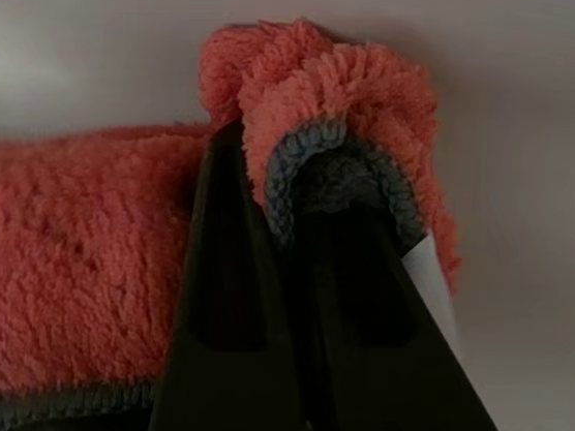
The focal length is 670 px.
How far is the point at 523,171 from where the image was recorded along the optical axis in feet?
0.407

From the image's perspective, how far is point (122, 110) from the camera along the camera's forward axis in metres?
0.137

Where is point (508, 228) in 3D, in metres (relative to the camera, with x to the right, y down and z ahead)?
(0.040, 0.002, 0.126)

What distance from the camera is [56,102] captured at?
0.139 meters

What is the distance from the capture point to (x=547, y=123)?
125mm

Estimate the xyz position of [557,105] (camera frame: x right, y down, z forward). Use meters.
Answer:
(0.049, -0.020, 0.125)

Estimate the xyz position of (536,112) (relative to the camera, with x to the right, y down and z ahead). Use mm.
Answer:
(45, -19, 125)

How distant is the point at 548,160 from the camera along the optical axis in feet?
0.405

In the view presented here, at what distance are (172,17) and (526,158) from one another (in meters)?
0.071

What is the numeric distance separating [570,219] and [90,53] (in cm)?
9.7

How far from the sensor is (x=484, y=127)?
0.411ft

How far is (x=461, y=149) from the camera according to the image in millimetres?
125

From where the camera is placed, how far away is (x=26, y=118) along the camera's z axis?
14.1 centimetres

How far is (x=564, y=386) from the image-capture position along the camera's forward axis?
0.417 feet
